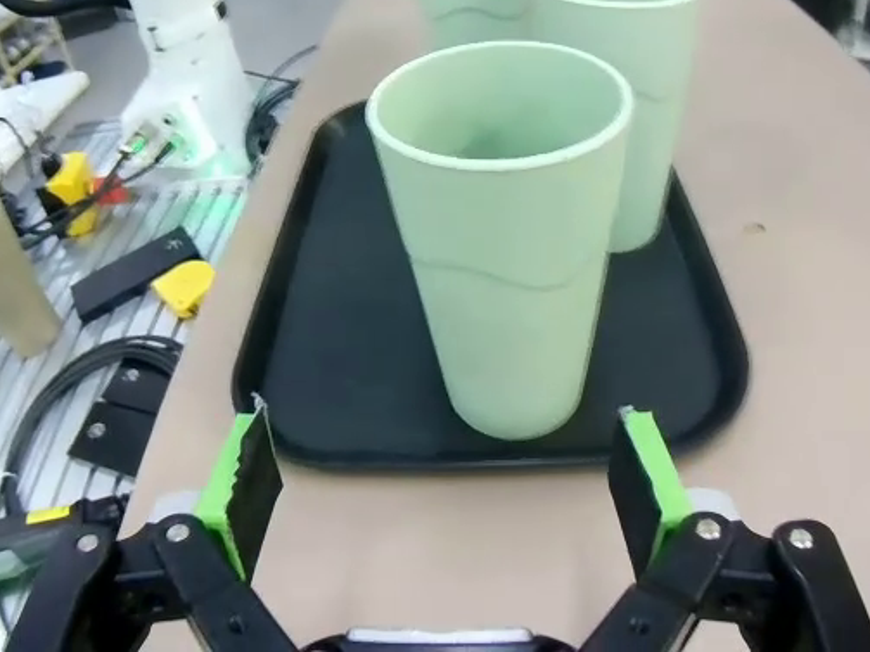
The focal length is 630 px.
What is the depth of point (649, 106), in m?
0.29
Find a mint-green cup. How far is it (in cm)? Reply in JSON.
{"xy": [500, 134], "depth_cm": 25.0}
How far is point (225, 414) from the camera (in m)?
0.31
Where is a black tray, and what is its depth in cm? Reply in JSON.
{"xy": [338, 357], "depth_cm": 32.7}
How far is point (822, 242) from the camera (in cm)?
35.5
